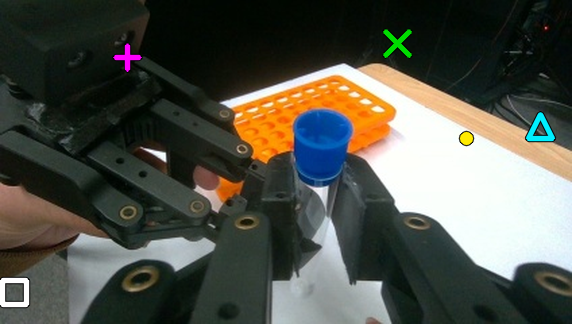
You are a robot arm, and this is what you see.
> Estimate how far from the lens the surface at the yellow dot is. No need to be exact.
15 inches
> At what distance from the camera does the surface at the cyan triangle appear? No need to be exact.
56 inches
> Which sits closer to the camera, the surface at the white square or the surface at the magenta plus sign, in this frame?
The surface at the magenta plus sign
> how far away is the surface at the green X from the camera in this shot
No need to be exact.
57 inches
